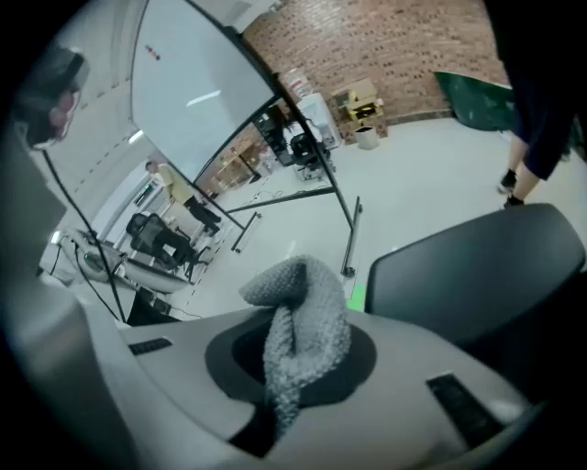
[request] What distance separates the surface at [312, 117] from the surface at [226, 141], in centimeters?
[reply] 173.9 cm
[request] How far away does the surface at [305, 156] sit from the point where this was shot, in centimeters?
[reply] 133.6 cm
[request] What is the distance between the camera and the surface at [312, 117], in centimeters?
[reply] 167.7 cm
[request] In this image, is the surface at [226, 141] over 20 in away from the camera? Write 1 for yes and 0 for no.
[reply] 1
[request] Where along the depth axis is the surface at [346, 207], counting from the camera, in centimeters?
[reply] 68.7 cm
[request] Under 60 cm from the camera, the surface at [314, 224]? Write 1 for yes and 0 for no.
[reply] 0
